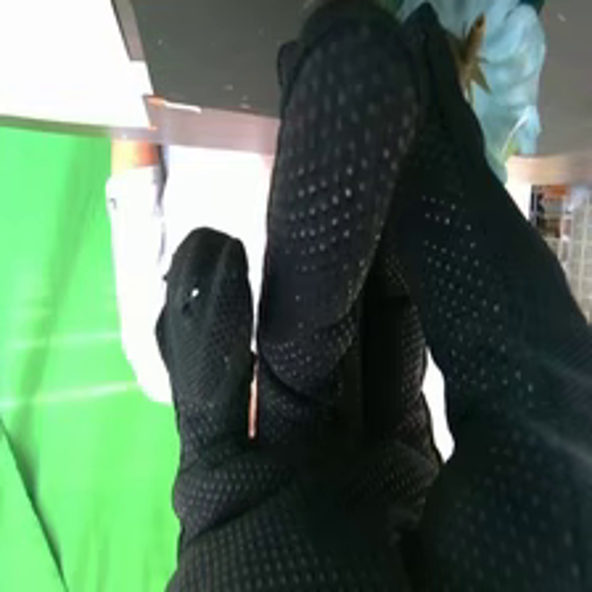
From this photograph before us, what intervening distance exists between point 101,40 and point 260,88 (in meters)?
0.088

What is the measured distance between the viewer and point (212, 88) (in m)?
0.194

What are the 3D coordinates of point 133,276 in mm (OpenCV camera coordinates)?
(-319, -19, 572)

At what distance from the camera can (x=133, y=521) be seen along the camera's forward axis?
1.068 m

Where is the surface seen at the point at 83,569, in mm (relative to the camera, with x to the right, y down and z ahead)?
(-753, 542, 1032)

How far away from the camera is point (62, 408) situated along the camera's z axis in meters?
0.992

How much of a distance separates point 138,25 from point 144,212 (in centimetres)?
47.1

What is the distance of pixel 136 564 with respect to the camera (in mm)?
1077

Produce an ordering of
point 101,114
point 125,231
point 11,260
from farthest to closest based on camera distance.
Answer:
point 11,260 → point 125,231 → point 101,114

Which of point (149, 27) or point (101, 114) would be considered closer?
point (149, 27)

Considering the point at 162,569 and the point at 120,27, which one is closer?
the point at 120,27

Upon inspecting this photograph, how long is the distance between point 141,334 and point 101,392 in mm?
586

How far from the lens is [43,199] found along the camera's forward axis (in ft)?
3.093

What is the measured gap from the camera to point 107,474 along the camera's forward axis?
40.87 inches

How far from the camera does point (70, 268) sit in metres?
0.976

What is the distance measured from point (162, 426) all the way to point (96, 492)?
24.6 centimetres

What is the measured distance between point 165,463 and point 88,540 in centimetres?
28.3

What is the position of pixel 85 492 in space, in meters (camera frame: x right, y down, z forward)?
(-0.738, 0.389, 1.024)

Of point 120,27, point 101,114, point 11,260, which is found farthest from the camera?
point 11,260

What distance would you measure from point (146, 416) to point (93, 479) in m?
0.207

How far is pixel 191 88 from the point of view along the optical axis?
0.193 m

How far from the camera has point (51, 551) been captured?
101.3 centimetres

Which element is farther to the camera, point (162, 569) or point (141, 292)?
point (162, 569)
